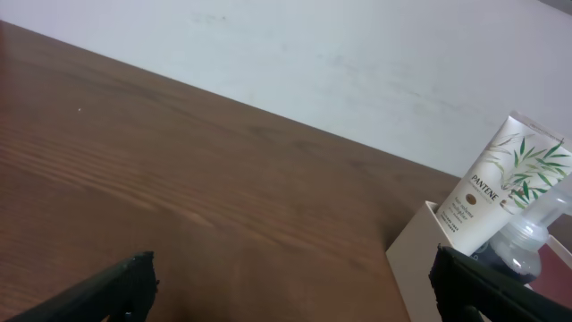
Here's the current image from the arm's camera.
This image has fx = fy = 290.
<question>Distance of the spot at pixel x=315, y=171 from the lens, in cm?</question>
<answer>About 47.9 centimetres.</answer>
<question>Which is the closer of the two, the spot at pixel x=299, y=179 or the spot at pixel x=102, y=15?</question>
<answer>Pretty sure it's the spot at pixel x=299, y=179.</answer>
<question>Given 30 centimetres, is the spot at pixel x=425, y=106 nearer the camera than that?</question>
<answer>no</answer>
